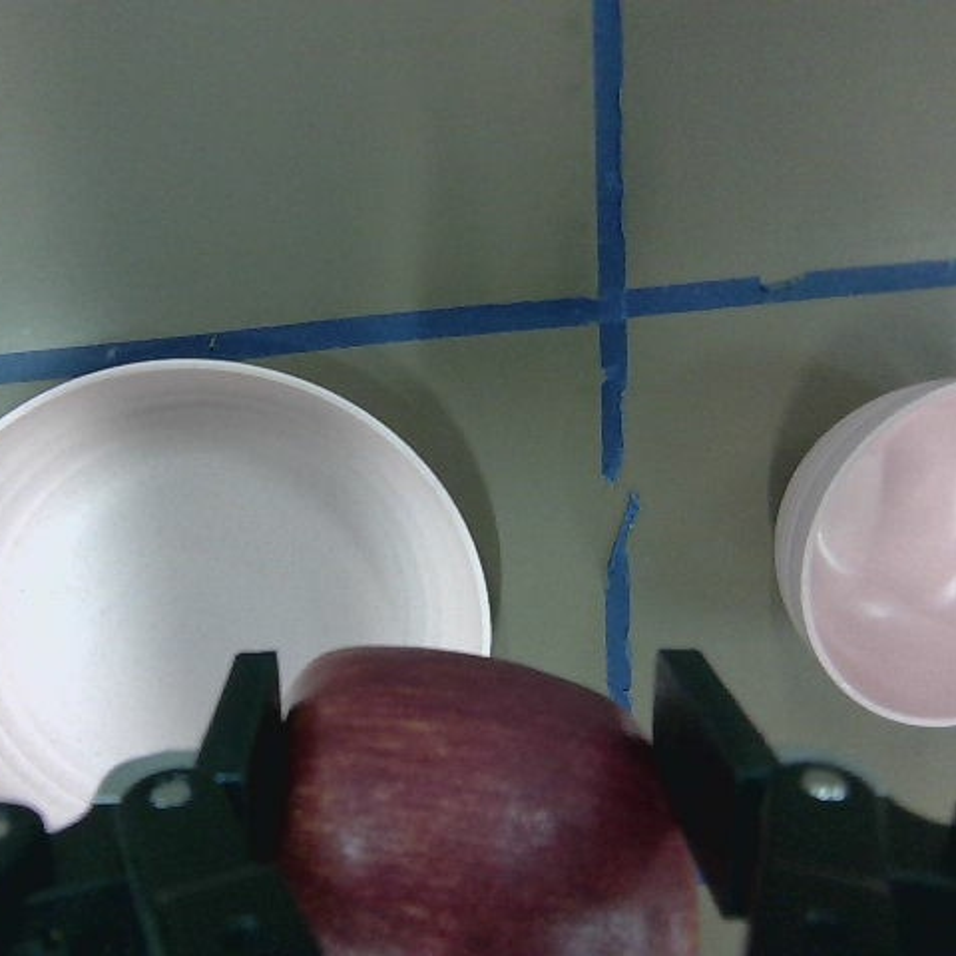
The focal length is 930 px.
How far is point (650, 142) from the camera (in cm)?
31.4
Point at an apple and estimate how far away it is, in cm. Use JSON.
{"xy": [478, 807], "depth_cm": 12.5}
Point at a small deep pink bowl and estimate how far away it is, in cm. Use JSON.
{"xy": [899, 516], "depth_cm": 35.8}
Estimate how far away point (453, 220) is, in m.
0.313
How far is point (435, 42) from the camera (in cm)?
29.9
